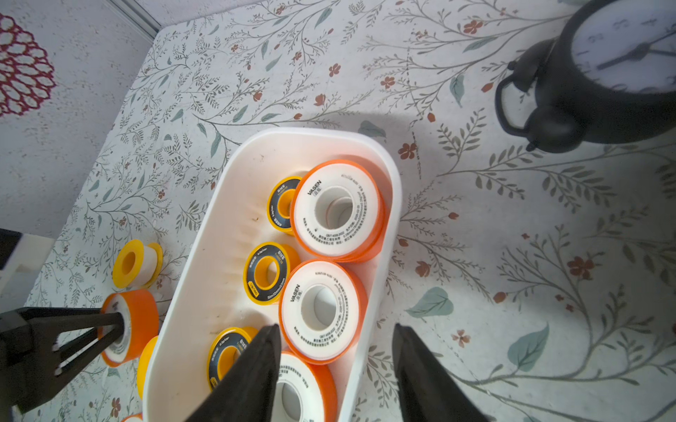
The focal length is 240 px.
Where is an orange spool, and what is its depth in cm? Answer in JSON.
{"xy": [135, 304], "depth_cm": 25.9}
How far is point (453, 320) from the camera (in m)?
0.172
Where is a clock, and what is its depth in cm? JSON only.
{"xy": [602, 72], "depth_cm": 15.2}
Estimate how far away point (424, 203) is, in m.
0.204
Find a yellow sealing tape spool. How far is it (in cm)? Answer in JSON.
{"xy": [135, 271], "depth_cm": 29.5}
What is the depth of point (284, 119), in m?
0.301
